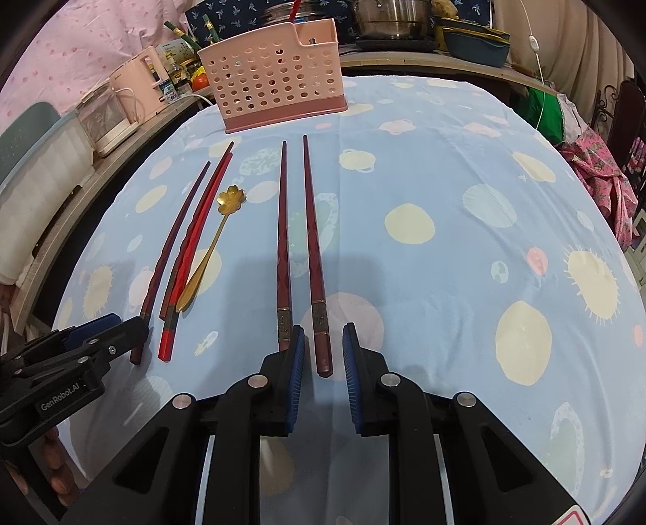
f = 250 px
is the camera less than 40 cm away from the point at [152, 325]
Reply YES or NO.
YES
depth from camera for the point at [159, 395]
12 cm
I want the one farther from the camera, the point at [199, 234] or the point at [483, 119].
the point at [483, 119]
Give me the direct distance from the point at [250, 189] to the point at [483, 119].
31 cm
